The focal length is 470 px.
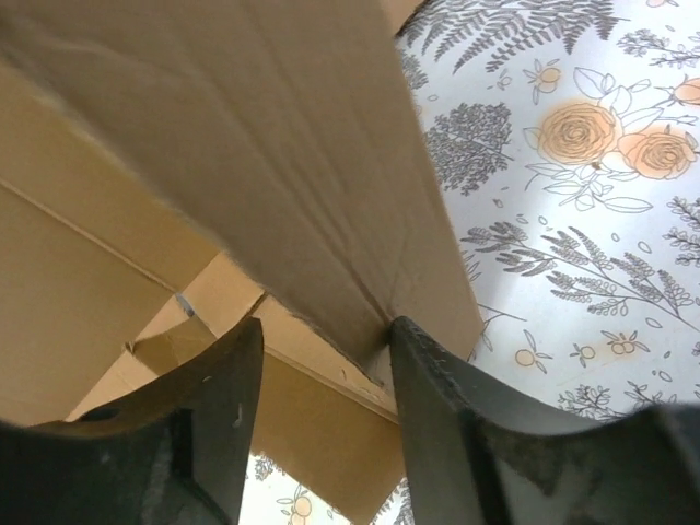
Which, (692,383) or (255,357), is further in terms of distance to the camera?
(692,383)

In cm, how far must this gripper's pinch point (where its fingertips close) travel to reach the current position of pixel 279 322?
14.5

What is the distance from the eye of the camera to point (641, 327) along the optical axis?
0.718 feet

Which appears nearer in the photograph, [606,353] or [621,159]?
[606,353]

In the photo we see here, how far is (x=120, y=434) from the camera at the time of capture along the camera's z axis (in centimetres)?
5.2

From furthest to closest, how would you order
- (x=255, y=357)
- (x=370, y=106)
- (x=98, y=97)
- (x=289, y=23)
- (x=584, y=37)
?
(x=584, y=37) > (x=255, y=357) > (x=370, y=106) > (x=289, y=23) > (x=98, y=97)

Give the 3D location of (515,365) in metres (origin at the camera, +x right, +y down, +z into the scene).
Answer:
(0.080, 0.050, 0.233)

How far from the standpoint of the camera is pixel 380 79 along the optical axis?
0.358 ft

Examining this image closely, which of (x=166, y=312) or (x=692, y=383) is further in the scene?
(x=166, y=312)

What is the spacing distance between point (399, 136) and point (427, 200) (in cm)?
2.8

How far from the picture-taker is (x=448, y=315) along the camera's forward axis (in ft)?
0.625

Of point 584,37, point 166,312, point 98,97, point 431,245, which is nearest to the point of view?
point 98,97

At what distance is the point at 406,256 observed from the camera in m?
0.144

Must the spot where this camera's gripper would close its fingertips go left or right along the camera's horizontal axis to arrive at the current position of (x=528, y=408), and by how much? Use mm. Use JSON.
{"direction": "right", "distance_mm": 36}

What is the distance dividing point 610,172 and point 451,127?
9.4cm

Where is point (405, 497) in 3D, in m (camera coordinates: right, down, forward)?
(0.027, 0.115, 0.232)

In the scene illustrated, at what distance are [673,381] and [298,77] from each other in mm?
208

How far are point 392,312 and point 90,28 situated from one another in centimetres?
11.0

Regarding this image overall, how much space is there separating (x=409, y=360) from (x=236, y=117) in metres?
0.067

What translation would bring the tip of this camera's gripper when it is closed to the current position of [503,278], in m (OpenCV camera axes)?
(0.088, -0.012, 0.102)

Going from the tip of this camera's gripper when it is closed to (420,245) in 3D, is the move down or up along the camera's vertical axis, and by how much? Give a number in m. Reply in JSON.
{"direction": "up", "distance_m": 0.025}

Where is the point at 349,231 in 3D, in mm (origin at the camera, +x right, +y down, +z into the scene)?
(0, -8, 117)

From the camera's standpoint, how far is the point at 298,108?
9.3cm

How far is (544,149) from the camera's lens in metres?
0.267

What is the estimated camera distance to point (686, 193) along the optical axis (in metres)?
0.231

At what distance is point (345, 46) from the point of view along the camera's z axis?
9.8 cm

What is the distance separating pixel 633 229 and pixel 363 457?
0.577 feet
